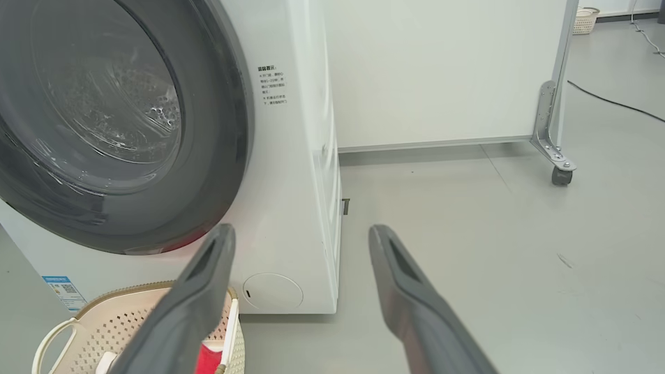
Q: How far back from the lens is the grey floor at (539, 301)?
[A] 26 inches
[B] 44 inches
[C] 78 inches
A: A
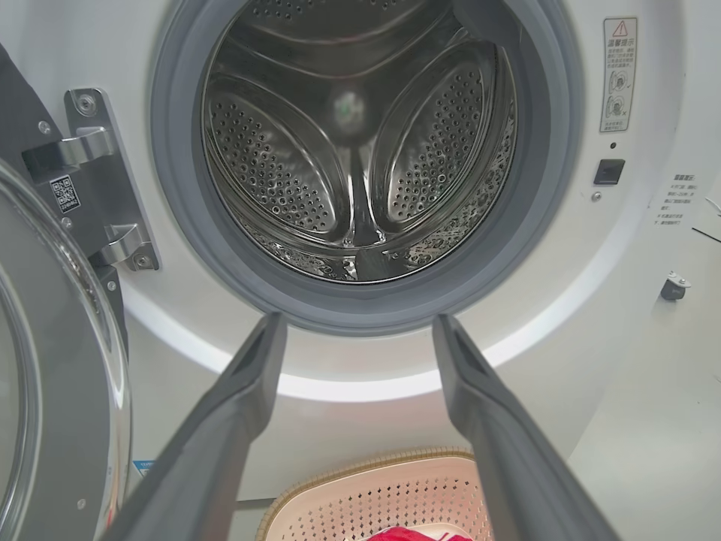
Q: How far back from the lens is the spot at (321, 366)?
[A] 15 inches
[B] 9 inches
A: A
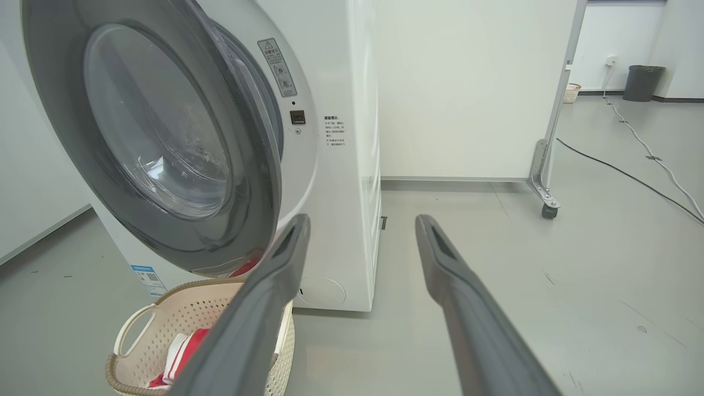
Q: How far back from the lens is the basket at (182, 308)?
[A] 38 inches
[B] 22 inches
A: B
